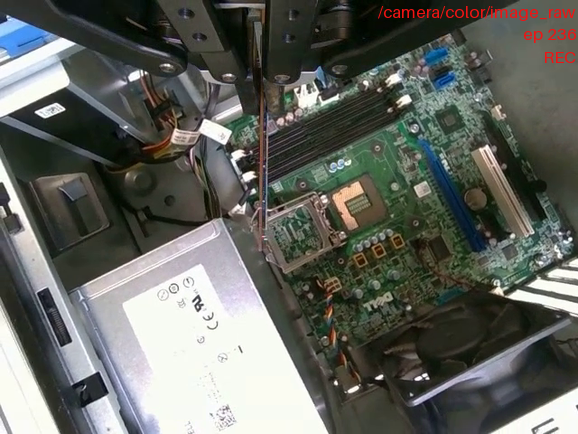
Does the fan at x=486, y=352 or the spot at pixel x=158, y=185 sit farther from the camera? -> the spot at pixel x=158, y=185
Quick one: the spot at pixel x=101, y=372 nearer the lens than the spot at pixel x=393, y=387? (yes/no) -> yes
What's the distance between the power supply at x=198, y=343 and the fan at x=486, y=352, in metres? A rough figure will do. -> 0.14 m
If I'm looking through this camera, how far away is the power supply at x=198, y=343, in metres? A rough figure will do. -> 0.17 m
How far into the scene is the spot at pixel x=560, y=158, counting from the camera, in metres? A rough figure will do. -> 0.29 m
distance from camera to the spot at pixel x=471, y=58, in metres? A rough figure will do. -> 0.32 m
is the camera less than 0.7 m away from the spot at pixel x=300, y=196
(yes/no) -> yes
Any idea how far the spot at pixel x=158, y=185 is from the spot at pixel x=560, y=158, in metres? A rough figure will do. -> 0.35 m
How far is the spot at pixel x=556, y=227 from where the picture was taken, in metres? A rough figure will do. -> 0.32 m
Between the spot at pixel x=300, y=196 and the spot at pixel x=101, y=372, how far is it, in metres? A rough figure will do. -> 0.19 m
